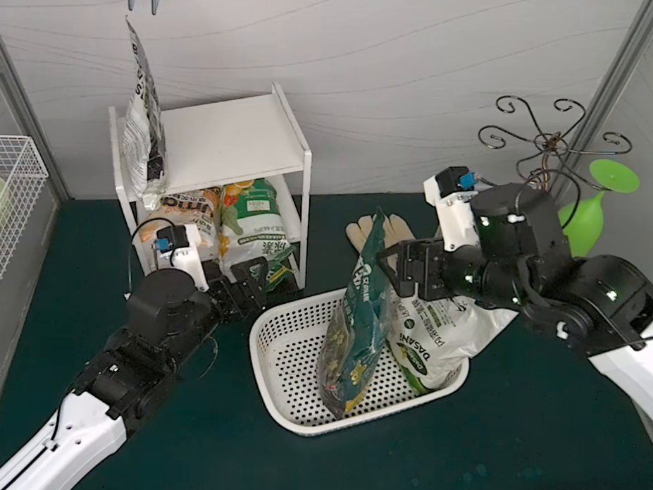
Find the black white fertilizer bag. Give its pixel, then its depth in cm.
(145, 161), 69.0 cm
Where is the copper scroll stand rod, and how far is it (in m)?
(518, 127), 0.905 m
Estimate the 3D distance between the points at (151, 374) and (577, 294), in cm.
42.5
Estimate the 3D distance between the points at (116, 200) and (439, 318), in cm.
55.3
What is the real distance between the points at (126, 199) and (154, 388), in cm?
31.7
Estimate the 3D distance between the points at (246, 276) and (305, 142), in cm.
25.5
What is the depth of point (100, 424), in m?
0.501
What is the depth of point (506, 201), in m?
0.472
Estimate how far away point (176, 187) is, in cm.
77.1
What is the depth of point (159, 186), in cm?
73.5
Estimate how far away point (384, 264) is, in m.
0.635
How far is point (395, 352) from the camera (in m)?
0.925
